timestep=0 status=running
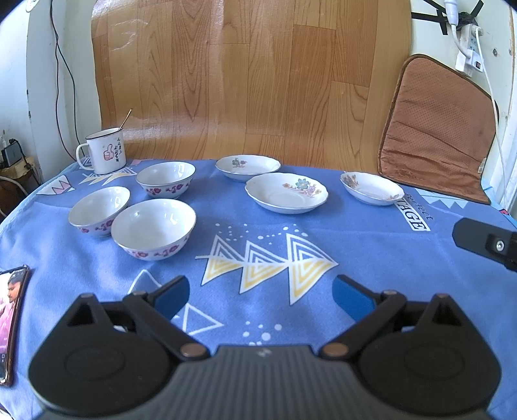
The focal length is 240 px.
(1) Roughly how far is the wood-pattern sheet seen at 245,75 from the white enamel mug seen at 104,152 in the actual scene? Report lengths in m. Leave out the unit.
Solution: 0.342
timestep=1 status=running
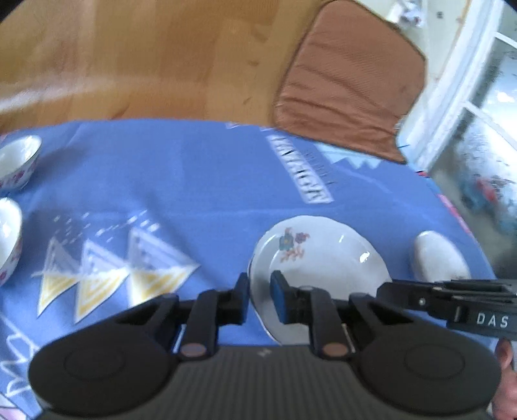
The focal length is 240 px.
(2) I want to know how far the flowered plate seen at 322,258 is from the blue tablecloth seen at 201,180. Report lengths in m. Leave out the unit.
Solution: 0.162
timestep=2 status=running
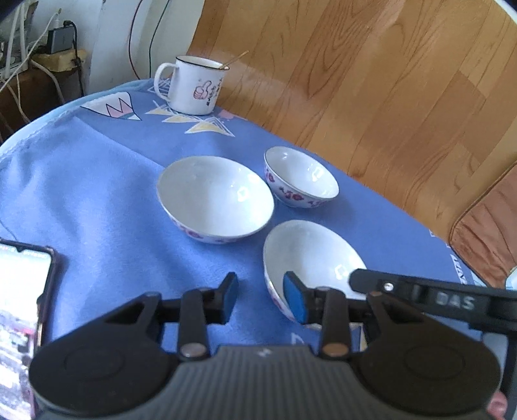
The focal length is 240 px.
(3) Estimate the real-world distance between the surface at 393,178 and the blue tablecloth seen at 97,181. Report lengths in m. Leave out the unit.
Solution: 0.500
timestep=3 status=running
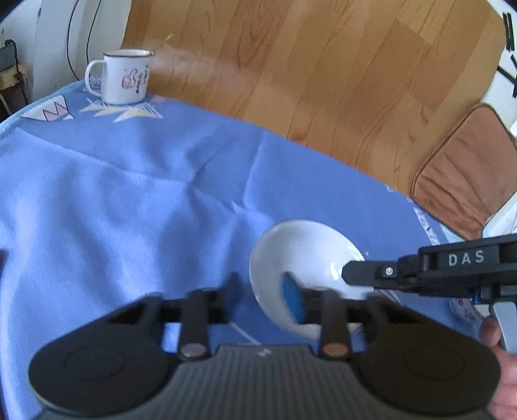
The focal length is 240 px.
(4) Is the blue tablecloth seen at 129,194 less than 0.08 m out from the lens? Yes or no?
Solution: No
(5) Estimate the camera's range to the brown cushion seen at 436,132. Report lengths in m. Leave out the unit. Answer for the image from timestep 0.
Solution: 0.444
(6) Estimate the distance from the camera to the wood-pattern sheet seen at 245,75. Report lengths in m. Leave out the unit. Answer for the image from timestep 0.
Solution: 0.445
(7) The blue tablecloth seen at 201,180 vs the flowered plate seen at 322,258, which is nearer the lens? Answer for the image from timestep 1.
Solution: flowered plate
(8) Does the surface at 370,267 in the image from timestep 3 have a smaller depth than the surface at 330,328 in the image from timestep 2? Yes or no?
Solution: No
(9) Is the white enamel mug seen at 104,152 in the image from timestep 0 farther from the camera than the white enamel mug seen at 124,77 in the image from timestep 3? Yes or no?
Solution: Yes
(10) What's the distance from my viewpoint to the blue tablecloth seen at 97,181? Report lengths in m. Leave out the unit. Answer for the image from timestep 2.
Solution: 0.177
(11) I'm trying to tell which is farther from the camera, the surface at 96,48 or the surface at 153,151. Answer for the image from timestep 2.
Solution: surface at 96,48
